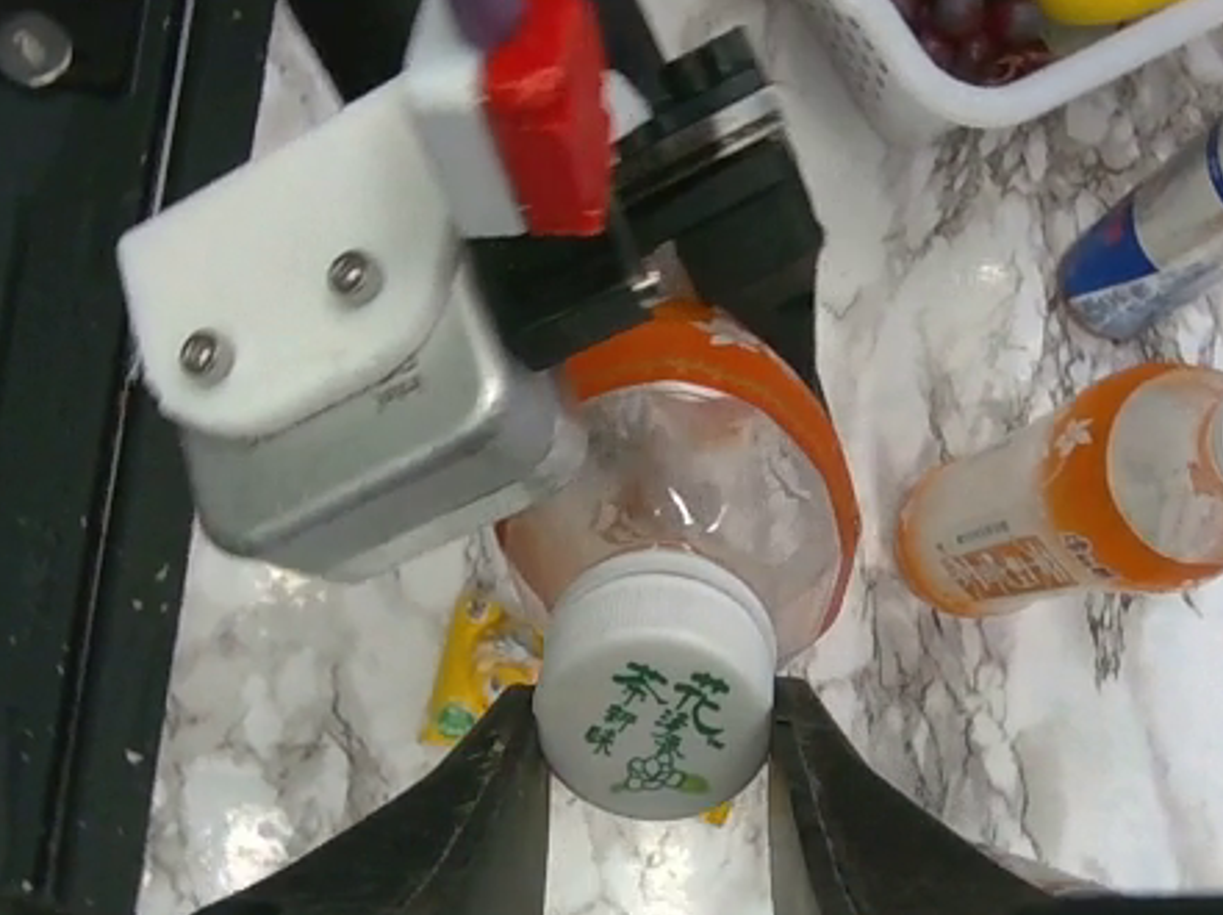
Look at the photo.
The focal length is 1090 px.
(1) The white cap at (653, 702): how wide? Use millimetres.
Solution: Roughly 28 mm.
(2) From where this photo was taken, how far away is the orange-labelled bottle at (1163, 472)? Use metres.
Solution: I'd estimate 0.276 m.
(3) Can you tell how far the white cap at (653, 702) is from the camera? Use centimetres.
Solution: Around 13.2 cm.
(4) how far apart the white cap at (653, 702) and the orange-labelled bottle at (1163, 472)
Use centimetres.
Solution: 19.4 cm or so.
